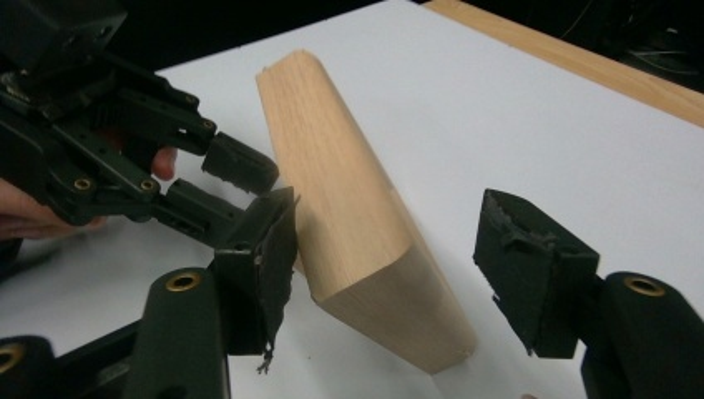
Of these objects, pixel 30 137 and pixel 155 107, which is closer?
pixel 30 137

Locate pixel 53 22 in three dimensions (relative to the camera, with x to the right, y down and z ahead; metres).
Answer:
(-0.113, -0.068, 0.137)

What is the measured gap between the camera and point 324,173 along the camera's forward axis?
11.3cm

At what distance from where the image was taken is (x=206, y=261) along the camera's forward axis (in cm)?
23.2

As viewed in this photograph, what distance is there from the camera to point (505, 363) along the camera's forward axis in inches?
7.14

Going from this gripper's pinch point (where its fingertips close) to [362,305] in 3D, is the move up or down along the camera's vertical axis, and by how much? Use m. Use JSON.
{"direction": "down", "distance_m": 0.020}

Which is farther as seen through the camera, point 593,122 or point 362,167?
point 593,122

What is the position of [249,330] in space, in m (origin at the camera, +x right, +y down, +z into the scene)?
(-0.020, 0.026, 0.073)

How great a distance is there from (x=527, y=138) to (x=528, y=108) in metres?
0.04

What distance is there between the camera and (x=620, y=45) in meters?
1.43

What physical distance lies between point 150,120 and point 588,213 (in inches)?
10.83

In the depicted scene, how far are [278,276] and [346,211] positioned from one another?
0.097 ft

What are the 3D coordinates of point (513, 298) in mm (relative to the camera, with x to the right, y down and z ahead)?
(35, 21, 76)

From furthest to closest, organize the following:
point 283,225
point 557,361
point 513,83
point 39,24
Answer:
1. point 513,83
2. point 557,361
3. point 39,24
4. point 283,225

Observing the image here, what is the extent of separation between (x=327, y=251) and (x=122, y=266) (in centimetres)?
19.9

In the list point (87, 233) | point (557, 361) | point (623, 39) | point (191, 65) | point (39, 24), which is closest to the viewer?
point (39, 24)

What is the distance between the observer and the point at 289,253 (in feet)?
0.29

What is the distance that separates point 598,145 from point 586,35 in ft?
4.12

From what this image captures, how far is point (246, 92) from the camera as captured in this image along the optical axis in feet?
1.20

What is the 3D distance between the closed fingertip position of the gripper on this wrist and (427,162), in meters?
0.18

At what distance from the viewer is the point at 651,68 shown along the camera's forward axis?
4.620 feet

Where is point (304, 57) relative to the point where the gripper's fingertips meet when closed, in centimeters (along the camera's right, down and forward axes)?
(-2.9, -7.1, 4.5)

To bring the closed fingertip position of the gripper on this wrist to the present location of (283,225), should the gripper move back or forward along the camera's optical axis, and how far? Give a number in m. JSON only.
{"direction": "back", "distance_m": 0.029}

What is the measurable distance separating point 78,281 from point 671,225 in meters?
0.38

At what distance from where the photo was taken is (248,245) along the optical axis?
6.9 centimetres

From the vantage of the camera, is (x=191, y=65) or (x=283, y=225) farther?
(x=191, y=65)

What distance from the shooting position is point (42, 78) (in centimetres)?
15.3
